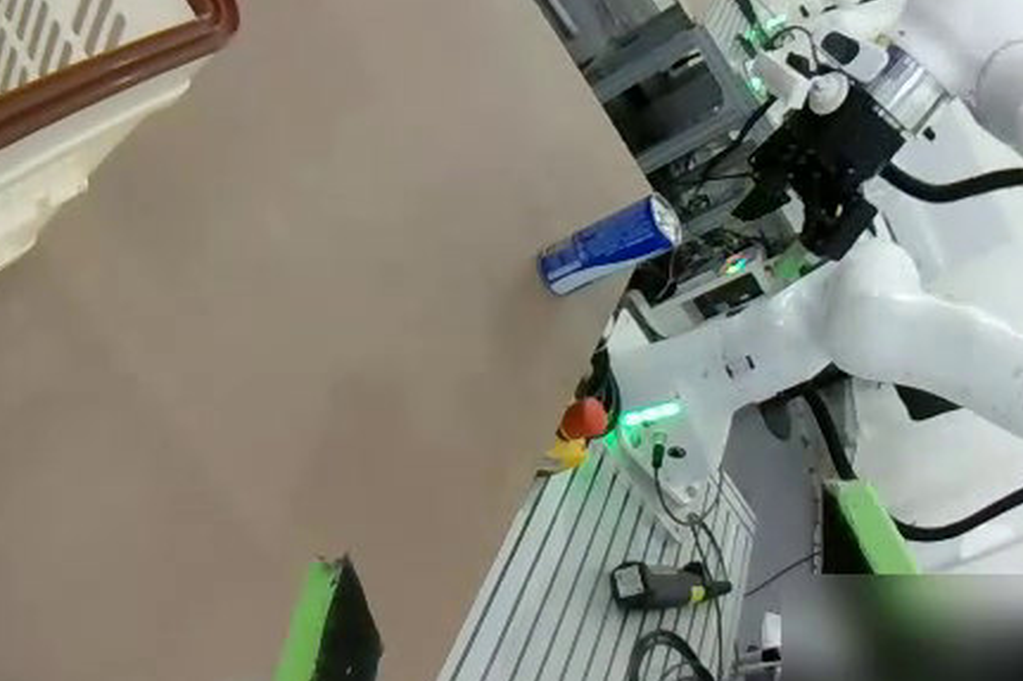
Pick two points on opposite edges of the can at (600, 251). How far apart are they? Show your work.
Actual size ~ 13.7 cm
Edges: (544, 280), (675, 214)
Size in the image = sqrt((675 - 544)**2 + (280 - 214)**2) = 147 px
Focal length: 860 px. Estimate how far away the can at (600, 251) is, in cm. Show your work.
Depth = focal length * actual size / size in the image = 860 * 13.7 / 147 = 80.1 cm
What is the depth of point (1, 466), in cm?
32.9
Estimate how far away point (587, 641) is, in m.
0.830
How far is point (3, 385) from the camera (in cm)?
34.3
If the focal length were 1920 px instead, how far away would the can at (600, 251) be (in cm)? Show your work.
Depth = focal length * actual size / size in the image = 1920 * 13.7 / 147 = 178.9 cm
